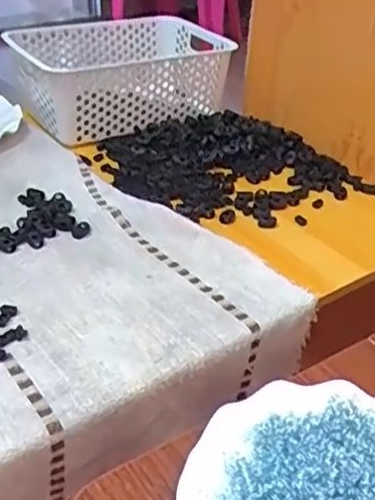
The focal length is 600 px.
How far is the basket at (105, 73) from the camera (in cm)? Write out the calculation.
Edges: (15, 69), (237, 45)
True size ≈ 34.6 cm
Apparent size = √((237 − 15)² + (69 − 45)²) = 223 px
Depth = focal length × true size ÷ apparent size = 600 × 34.6 ÷ 223 = 93.1 cm
